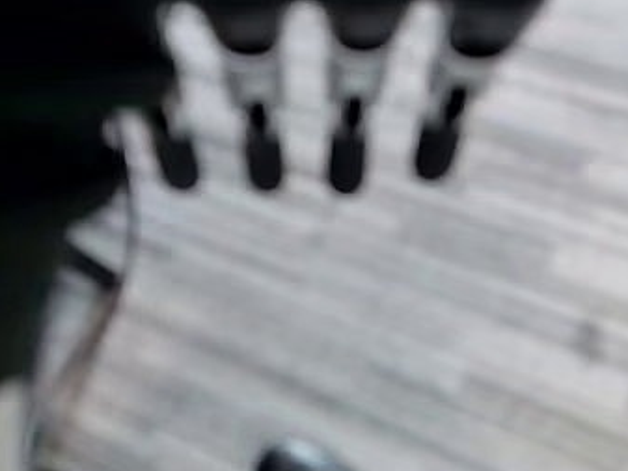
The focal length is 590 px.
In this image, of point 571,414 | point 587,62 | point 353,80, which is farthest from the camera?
point 587,62

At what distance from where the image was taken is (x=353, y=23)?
12.0cm

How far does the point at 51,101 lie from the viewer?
6.2 cm

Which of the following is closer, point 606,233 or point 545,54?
point 606,233

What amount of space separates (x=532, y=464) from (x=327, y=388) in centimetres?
20.3

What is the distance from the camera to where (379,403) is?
1.845ft

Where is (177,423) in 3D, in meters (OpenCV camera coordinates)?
(-0.138, 0.193, 0.586)

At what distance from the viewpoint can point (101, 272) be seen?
631mm

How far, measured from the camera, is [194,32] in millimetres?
789

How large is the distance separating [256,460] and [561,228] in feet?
1.28

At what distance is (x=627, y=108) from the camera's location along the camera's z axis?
2.136ft

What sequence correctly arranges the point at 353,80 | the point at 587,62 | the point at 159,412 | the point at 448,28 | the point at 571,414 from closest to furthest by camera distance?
the point at 448,28
the point at 353,80
the point at 571,414
the point at 159,412
the point at 587,62

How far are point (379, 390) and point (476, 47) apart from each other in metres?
0.49

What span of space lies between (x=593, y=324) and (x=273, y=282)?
12.84 inches

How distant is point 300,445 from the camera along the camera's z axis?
0.56m

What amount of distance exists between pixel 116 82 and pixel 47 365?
2.145 feet

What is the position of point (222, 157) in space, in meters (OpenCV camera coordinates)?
(-0.107, -0.091, 0.704)

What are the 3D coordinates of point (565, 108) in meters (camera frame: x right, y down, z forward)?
(0.280, -0.139, 0.660)

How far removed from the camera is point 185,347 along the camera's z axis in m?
0.62

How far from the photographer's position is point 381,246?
0.63 metres

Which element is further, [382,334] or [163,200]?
[163,200]

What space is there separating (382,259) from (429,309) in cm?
7.3

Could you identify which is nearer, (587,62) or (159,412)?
(159,412)
